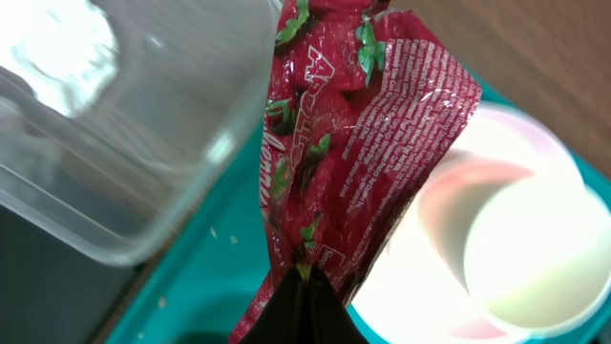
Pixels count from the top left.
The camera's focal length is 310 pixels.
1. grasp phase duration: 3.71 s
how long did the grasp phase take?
3.71 s
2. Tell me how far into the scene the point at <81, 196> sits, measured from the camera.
approx. 9.0in
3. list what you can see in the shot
A crumpled red wrapper, a clear plastic container, white and pink rounded items, a teal surface and dark gripper tips.
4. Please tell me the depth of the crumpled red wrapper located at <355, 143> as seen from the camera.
approx. 3.5in
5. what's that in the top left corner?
It's a clear plastic container with something white in it.
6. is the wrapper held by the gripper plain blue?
No, it's dark red with green leaf shapes and pale printed text.
